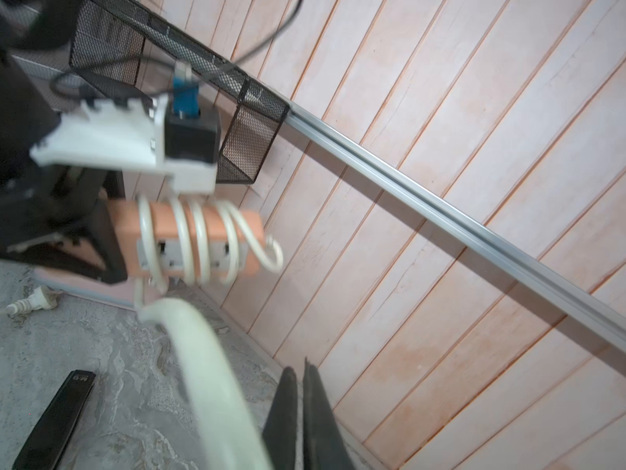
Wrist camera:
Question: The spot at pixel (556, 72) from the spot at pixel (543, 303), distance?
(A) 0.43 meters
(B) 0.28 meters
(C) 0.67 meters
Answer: (B) 0.28 meters

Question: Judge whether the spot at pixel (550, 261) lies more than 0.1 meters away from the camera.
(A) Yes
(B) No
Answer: (A) Yes

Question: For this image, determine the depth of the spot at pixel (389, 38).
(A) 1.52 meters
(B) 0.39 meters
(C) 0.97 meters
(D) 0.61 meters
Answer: (B) 0.39 meters

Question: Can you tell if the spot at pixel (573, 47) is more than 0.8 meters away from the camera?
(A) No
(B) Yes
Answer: (A) No

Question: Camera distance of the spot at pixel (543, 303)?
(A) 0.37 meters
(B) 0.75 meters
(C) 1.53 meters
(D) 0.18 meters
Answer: (A) 0.37 meters

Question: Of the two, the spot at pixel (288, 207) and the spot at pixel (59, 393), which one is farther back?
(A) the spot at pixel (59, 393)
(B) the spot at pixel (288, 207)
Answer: (B) the spot at pixel (288, 207)

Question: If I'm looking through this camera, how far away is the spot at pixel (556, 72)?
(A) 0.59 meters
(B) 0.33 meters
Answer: (B) 0.33 meters

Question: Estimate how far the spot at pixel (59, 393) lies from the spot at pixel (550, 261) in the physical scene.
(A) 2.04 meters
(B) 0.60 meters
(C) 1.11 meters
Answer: (B) 0.60 meters

